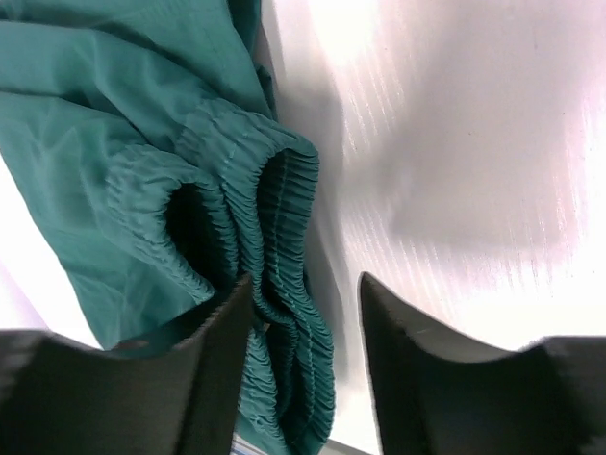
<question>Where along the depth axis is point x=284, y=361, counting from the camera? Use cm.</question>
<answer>21</answer>
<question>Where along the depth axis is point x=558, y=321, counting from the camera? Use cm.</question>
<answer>15</answer>
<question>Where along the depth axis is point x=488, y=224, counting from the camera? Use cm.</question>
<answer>15</answer>
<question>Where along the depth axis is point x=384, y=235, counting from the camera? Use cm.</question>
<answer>18</answer>
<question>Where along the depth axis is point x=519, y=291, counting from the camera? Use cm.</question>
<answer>16</answer>
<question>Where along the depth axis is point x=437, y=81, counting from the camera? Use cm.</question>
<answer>14</answer>
